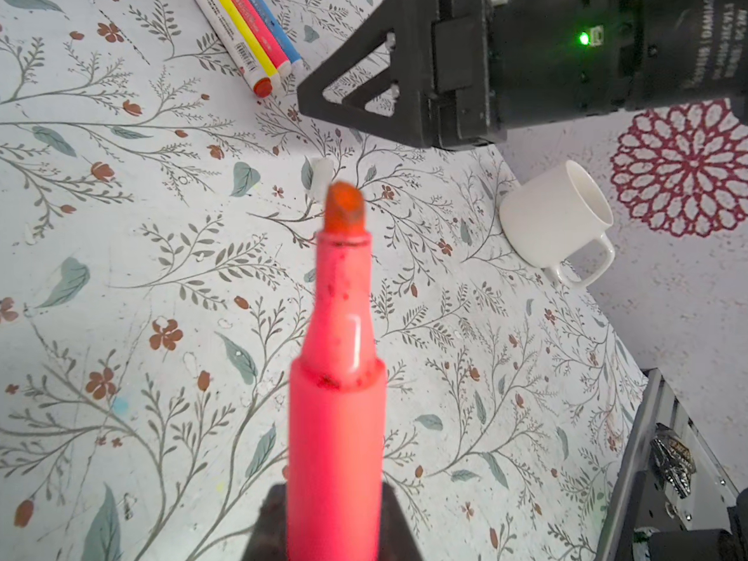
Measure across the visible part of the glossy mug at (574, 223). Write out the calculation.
Physical size ≈ 11.1 cm
Opposite edges: (520, 255), (608, 205)
Apparent size = √((608 − 520)² + (255 − 205)²) = 101 px
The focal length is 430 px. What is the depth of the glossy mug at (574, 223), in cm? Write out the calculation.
Depth = focal length × physical size / apparent size = 430 × 11.1 / 101 = 47.3 cm
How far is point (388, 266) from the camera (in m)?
0.347
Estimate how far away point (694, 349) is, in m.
0.563
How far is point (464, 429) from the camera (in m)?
0.314
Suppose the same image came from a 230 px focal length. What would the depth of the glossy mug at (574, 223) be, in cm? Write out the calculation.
Depth = focal length × physical size / apparent size = 230 × 11.1 / 101 = 25.3 cm
